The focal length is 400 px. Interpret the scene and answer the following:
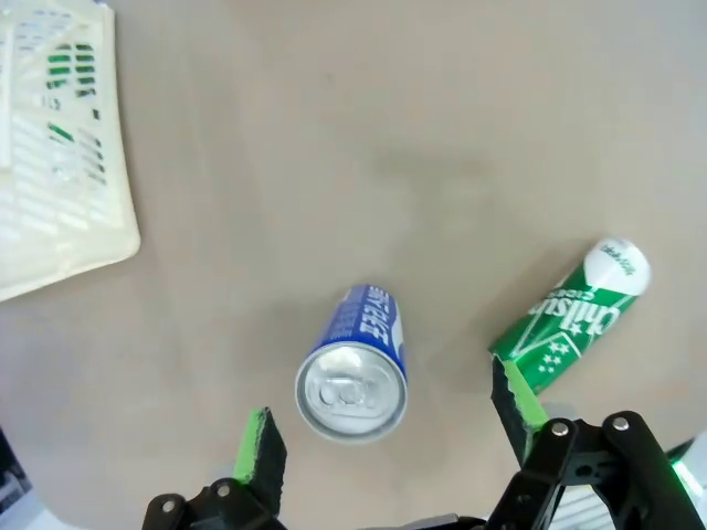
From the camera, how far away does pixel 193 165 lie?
0.301 metres

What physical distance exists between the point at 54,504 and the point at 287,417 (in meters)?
0.457

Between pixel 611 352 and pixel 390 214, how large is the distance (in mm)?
226

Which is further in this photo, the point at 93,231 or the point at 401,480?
the point at 401,480

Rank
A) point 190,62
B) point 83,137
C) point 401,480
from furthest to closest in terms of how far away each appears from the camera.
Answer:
point 401,480 → point 190,62 → point 83,137

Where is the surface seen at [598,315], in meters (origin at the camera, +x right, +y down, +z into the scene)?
(0.168, 0.030, 0.240)

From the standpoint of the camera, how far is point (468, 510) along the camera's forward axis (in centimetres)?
32.9

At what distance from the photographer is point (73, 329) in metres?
0.341

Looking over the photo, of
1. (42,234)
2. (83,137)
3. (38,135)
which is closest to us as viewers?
(38,135)

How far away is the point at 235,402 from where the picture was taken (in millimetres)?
332

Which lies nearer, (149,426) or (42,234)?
(42,234)

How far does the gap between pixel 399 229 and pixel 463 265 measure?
0.183ft

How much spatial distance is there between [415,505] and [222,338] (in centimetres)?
23.7

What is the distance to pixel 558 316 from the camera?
0.821 feet

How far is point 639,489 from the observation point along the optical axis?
0.199 ft

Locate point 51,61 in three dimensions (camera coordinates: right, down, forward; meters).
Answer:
(-0.217, -0.151, 0.197)

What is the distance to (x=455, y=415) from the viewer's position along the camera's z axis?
0.314 metres

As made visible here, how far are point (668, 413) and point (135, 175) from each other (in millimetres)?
558

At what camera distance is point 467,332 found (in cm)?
30.2

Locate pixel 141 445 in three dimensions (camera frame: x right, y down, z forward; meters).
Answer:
(-0.225, 0.183, 0.355)

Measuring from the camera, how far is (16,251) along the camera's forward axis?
193 millimetres

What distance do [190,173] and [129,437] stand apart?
11.14 inches

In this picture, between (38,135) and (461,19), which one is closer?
(38,135)
